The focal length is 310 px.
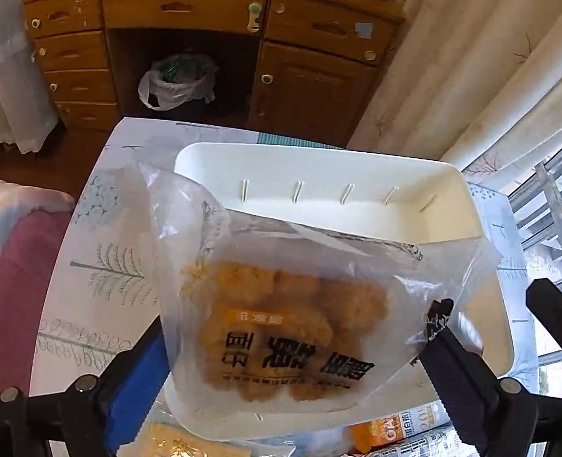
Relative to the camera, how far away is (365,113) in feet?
2.862

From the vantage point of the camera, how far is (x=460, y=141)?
391 millimetres

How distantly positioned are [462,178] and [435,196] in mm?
49

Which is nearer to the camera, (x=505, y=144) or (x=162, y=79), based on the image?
(x=505, y=144)

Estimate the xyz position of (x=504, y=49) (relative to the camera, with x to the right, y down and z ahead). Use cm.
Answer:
(28.0, -23.1, 26.7)

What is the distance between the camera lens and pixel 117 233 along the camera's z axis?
1.031 ft

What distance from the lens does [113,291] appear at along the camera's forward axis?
0.285 metres

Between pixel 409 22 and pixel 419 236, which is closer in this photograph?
pixel 419 236

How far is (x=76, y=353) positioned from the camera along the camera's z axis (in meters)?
0.248

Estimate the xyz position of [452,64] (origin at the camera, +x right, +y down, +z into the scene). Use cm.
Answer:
(27.2, -26.6, 39.1)

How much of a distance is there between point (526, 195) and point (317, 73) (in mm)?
642

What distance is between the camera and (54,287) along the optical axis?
0.895ft

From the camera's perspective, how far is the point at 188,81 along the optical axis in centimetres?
108.0

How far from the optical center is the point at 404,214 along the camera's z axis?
0.387 m

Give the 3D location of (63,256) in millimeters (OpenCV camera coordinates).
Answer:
(-249, 30, 290)

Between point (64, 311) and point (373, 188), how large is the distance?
380mm

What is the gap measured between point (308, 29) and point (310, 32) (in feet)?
0.036

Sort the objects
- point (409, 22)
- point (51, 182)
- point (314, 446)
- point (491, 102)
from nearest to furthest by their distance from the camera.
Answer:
1. point (314, 446)
2. point (491, 102)
3. point (409, 22)
4. point (51, 182)

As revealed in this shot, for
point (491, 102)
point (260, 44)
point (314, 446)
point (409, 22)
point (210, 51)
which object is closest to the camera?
point (314, 446)

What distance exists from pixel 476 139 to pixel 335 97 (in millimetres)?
597

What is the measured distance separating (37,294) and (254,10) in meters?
0.832

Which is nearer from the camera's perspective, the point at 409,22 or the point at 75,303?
the point at 75,303

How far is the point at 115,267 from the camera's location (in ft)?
0.976
